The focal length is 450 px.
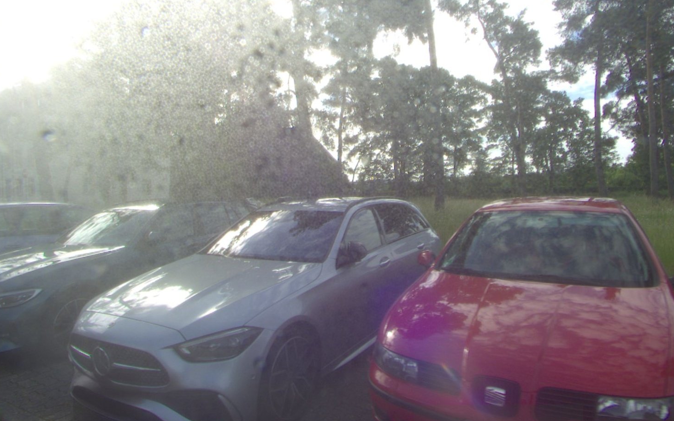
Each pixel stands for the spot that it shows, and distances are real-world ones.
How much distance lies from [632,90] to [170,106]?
42549mm

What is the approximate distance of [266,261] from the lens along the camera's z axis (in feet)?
12.4

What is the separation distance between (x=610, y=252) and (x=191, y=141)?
2325 centimetres

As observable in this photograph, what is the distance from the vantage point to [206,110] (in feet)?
90.0

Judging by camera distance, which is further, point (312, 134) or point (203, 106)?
point (203, 106)

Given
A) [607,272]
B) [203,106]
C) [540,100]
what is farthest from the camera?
[540,100]

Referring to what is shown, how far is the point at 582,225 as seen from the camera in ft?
11.3

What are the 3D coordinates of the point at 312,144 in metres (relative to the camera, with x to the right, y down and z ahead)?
(-0.80, -2.05, 14.44)

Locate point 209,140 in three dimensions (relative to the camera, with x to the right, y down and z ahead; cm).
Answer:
(-718, -379, 2511)

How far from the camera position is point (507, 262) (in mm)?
4250

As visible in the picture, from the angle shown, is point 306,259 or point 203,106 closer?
point 306,259

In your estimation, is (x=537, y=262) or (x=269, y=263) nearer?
(x=269, y=263)

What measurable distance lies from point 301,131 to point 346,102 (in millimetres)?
1843

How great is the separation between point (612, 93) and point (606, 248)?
161 feet

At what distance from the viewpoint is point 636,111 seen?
45693 millimetres

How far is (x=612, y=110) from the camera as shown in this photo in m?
45.4

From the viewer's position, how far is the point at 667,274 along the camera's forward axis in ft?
9.51

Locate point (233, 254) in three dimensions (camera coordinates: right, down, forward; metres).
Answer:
(-0.95, 0.39, 4.16)

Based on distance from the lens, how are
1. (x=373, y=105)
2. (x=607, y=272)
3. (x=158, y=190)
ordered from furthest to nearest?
(x=158, y=190)
(x=373, y=105)
(x=607, y=272)

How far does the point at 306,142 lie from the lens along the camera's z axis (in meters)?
13.3

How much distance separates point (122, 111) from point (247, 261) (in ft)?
80.4

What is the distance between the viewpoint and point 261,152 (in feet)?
35.5

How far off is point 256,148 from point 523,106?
4736cm
